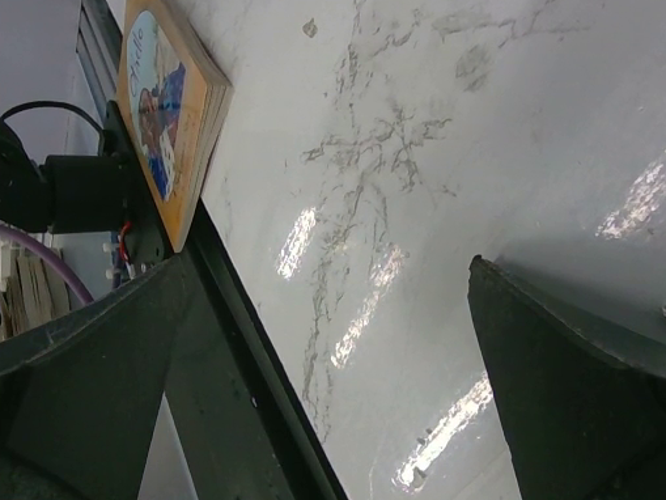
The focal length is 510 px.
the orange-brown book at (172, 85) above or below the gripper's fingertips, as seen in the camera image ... above
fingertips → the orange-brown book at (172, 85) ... 9.2 in
